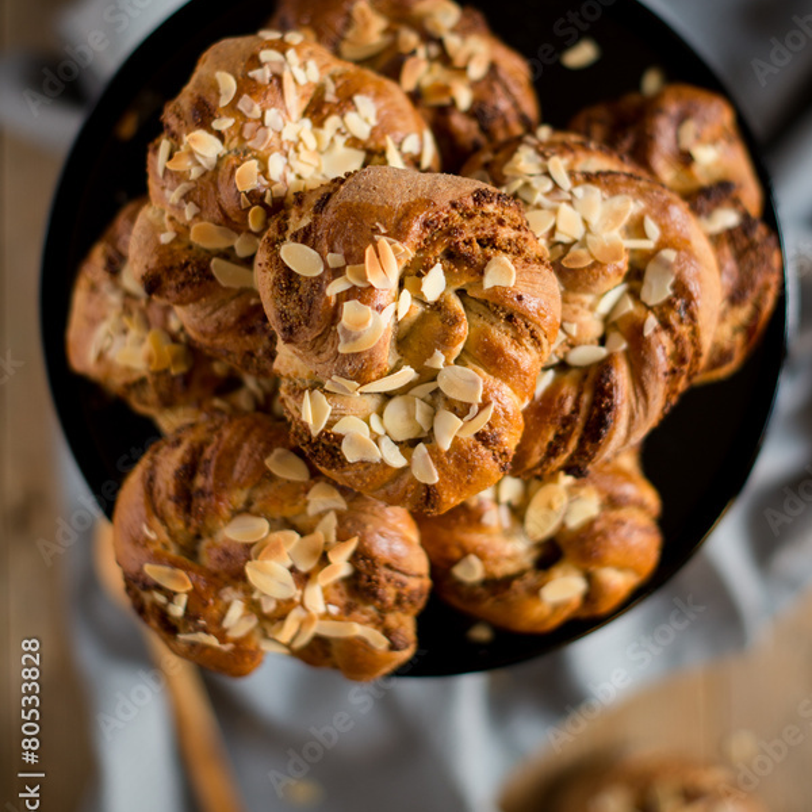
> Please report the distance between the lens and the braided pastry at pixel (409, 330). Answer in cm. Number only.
47.9
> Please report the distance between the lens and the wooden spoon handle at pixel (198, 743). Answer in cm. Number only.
72.4
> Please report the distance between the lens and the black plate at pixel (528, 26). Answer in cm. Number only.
58.7
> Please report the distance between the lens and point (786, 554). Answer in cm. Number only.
72.4
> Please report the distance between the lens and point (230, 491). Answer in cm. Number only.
50.6
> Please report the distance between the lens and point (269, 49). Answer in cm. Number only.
50.5
